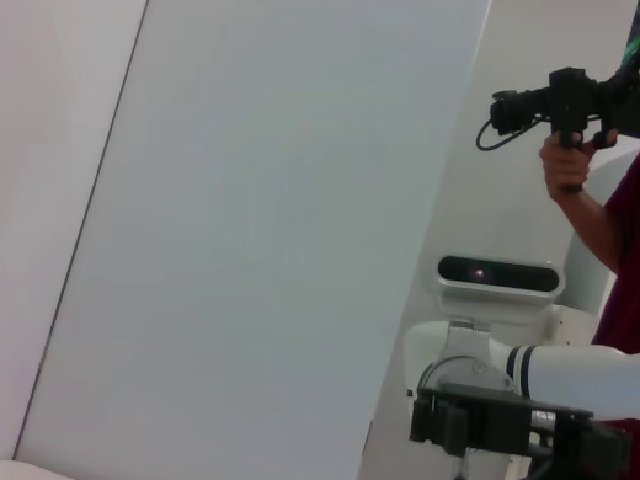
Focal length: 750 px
| the spot at pixel (12,245) z distance from camera (centimetres) | 77.9 |
| the spot at pixel (156,74) depth estimate (centimetres) | 93.1 |
| the spot at pixel (341,170)-to-spot at pixel (483,241) depth gap (centimetres) | 101.8 |
| the spot at pixel (212,105) → the spot at pixel (324,116) length (centimetres) | 13.8 |
